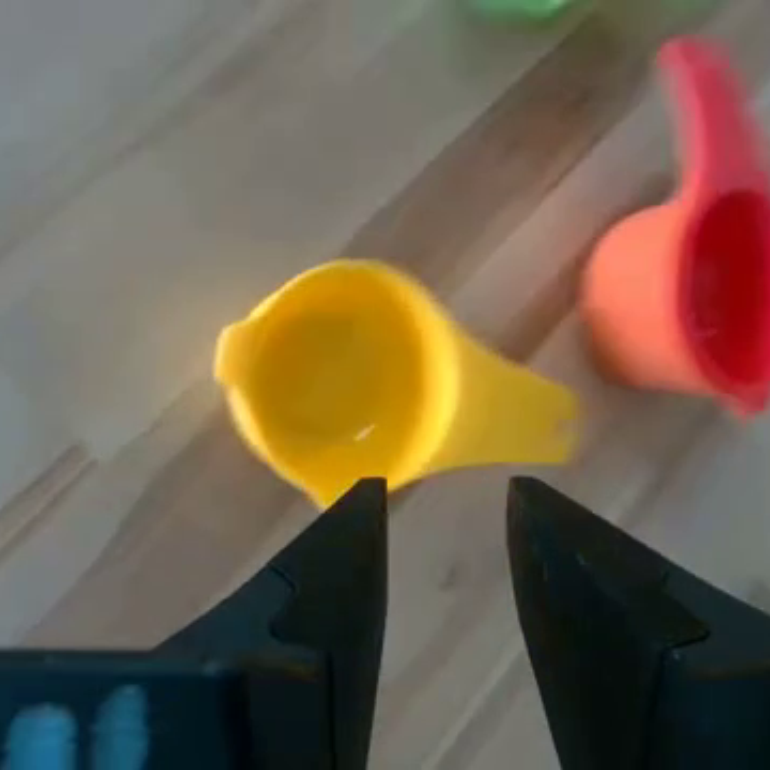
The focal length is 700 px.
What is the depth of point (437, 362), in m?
0.224
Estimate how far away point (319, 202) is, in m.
0.246
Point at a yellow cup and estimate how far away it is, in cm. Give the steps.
Pixel: (371, 394)
Edges: (370, 261), (412, 479)
Size in the image = √((412 - 370)² + (479 - 261)²) = 222 px
Actual size ≈ 7.1 cm
Distance = focal length · actual size / size in the image = 700 · 7.1 / 222 = 22.4 cm
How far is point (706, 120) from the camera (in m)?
0.255
